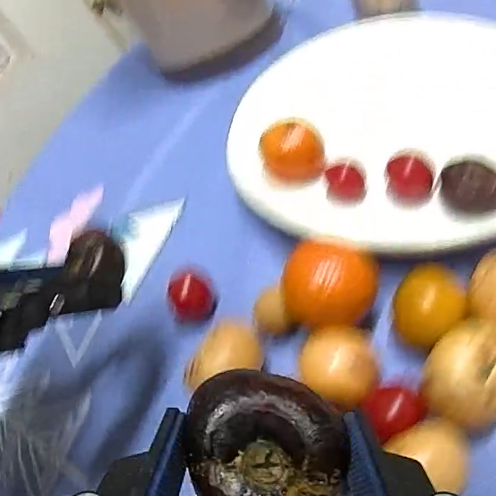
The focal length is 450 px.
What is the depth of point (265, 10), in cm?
41.0
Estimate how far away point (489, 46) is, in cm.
28.4
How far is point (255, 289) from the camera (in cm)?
27.3
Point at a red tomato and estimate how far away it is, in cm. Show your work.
Position in the image: (189, 294)
Endpoints: (183, 269), (198, 323)
Size in the image = √((198 - 183)² + (323 - 269)²) = 56 px
Physical size ≈ 3.4 cm
Depth = focal length × physical size / size in the image = 450 × 3.4 / 56 = 27.3 cm
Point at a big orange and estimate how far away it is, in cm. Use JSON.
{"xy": [330, 283], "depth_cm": 19.9}
